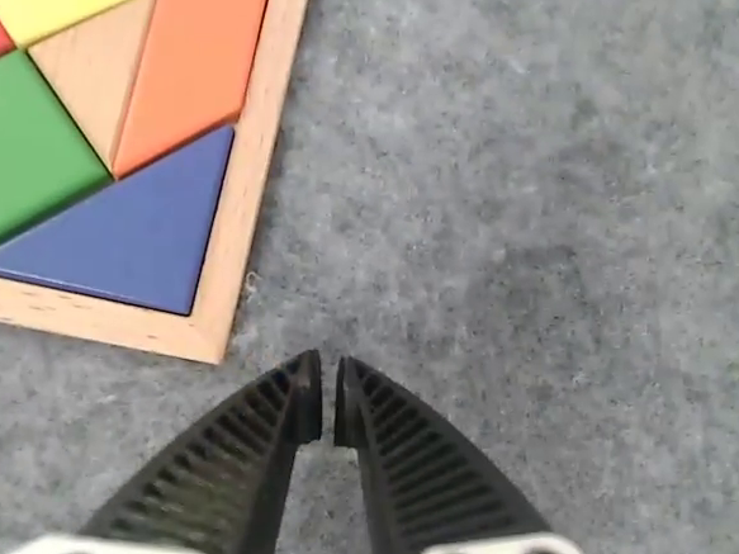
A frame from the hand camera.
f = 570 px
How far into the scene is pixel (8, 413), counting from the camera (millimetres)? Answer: It's about 128 mm away.
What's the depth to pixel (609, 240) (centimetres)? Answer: Estimated at 16.7 cm.
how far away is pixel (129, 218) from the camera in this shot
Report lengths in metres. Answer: I'd estimate 0.132 m.
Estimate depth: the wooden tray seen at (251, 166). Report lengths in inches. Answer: It's 5.6 in away.
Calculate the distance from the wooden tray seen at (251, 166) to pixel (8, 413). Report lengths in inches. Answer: About 3.1 in apart.
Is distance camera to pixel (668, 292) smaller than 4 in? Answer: no
